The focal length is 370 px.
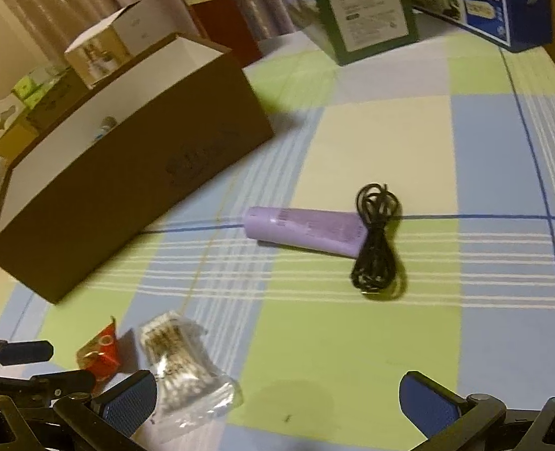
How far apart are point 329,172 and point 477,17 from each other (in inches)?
13.28

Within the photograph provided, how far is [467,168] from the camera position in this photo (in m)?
0.293

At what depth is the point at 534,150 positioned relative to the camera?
0.906ft

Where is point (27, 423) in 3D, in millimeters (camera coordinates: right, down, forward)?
(-57, 41, 60)

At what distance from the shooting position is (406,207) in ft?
0.955

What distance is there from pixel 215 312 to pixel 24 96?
1.560m

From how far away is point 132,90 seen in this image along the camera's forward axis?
0.535m

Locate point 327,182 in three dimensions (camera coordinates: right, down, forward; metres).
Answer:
(0.046, -0.040, 0.343)

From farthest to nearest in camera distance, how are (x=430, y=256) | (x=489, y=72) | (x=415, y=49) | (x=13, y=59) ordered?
(x=13, y=59)
(x=415, y=49)
(x=489, y=72)
(x=430, y=256)

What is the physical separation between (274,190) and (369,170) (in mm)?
93

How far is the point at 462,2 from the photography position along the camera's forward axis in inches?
16.34

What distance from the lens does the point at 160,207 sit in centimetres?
40.6

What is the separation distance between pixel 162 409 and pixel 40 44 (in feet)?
6.946

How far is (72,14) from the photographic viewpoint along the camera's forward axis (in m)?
1.457

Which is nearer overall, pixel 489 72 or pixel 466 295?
pixel 466 295

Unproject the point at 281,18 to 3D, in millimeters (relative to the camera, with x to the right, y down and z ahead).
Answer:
(17, -858, 1367)

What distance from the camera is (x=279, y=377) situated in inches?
9.41

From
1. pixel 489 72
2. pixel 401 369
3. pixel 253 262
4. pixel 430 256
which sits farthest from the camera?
pixel 489 72

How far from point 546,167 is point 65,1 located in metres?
2.023

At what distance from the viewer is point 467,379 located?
190 millimetres

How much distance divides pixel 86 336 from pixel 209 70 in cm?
29.7

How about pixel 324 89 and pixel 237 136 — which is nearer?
pixel 237 136

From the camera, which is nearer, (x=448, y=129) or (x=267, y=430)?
(x=267, y=430)
